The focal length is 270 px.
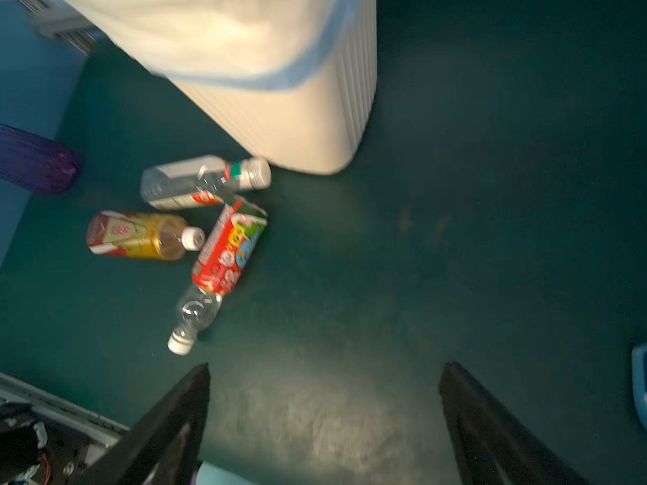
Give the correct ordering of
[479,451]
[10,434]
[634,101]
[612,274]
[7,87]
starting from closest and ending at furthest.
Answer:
1. [479,451]
2. [612,274]
3. [634,101]
4. [10,434]
5. [7,87]

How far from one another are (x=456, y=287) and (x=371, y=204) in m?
0.147

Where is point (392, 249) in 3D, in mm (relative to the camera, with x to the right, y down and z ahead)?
(93, 8, 367)

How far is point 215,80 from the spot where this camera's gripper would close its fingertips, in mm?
236

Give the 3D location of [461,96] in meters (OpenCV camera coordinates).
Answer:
(0.200, -0.199, 0.385)

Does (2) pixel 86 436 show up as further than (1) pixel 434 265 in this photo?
Yes

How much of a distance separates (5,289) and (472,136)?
0.884 metres

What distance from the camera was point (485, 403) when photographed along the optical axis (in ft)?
0.250

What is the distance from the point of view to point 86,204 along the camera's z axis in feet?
1.745

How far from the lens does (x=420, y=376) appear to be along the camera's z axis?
33.2 centimetres

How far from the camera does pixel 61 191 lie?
0.553 meters

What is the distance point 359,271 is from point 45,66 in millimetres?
825

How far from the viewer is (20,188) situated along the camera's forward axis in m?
0.570

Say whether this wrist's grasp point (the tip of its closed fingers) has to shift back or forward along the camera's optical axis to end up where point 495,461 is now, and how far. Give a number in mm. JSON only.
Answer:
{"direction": "back", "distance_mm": 20}

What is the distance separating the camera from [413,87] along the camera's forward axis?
0.407m

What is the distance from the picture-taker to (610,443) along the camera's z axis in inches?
11.03

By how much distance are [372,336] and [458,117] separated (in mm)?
308

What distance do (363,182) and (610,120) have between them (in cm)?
30.9

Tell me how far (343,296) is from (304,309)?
0.186 ft

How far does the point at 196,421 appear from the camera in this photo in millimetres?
90

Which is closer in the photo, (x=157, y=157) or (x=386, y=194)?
(x=386, y=194)

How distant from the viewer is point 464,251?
345 millimetres

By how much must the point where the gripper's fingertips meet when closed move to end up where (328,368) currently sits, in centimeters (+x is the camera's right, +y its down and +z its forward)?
(0.9, 10.6, 26.1)

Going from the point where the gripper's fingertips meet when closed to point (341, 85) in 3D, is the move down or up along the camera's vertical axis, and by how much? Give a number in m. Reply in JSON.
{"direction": "up", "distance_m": 0.192}

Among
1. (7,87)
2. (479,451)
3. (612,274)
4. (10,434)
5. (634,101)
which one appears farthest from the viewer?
(7,87)

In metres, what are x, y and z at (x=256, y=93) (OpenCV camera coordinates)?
(-0.061, -0.127, 0.239)

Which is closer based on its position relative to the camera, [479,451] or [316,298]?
[479,451]
